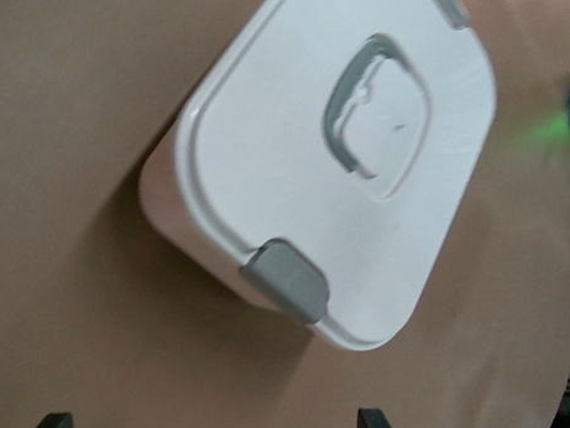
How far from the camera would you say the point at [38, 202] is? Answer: 360 mm.
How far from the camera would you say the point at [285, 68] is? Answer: 324 mm.
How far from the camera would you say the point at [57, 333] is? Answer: 358 mm.
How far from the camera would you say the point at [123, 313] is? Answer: 391 mm.
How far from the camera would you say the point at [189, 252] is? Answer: 402 mm.
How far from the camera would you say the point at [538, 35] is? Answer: 912 mm.
